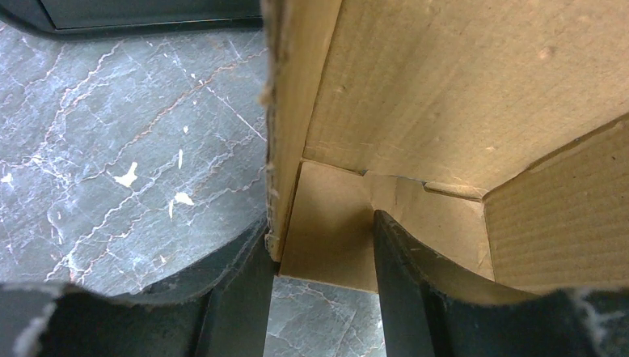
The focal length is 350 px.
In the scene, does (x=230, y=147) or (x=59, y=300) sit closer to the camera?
(x=59, y=300)

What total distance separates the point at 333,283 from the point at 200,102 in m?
0.098

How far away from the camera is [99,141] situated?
0.497 feet

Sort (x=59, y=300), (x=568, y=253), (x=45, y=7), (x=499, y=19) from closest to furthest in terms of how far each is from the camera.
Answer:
(x=59, y=300) → (x=499, y=19) → (x=568, y=253) → (x=45, y=7)

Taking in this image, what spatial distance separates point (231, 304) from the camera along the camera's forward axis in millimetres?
77

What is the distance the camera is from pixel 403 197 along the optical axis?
0.489ft

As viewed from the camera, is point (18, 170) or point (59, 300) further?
point (18, 170)

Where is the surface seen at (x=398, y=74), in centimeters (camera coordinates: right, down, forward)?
(2.3, -2.8, 9.3)

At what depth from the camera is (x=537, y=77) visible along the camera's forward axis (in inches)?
3.40

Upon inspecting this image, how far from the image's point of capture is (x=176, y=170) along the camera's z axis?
0.153 m

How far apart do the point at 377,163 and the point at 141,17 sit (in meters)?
0.113

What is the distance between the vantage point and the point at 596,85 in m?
0.086

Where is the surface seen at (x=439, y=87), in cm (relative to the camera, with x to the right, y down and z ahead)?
(3.5, -2.5, 9.5)

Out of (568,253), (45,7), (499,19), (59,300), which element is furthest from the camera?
(45,7)

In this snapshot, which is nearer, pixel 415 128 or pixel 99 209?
pixel 415 128

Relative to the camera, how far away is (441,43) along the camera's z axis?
8.2cm

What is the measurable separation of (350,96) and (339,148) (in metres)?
0.032

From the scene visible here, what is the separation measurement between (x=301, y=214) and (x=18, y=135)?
12.2cm

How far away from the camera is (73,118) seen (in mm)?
152

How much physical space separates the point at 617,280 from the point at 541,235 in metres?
0.027

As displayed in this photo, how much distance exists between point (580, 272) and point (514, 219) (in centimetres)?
3.1

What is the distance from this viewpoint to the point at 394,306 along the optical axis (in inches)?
3.86

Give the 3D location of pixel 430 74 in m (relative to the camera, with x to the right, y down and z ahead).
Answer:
(0.031, -0.027, 0.091)
